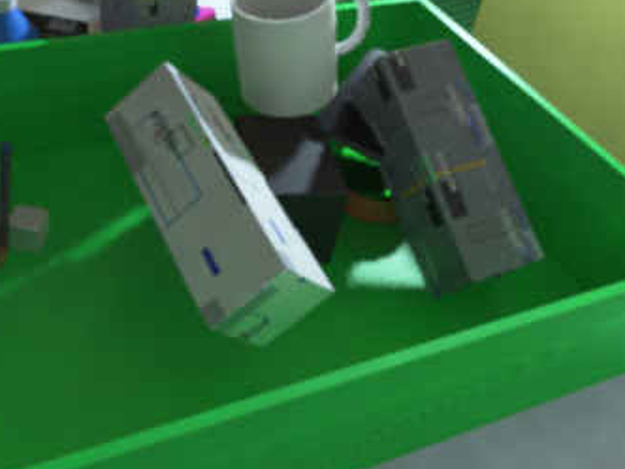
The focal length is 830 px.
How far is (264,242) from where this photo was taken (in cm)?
54.4

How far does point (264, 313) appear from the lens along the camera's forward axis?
1.851 feet

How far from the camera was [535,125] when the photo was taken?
75.8 cm

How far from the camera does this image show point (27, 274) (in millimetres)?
648

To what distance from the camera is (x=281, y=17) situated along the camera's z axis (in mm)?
742

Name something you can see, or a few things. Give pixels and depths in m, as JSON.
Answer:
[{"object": "mug", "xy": [290, 49], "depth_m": 0.668}, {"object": "box", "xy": [215, 210], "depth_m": 0.569}, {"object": "pencil", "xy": [4, 202], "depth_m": 0.643}]

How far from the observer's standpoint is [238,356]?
2.067 ft

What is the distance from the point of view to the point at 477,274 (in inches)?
25.64
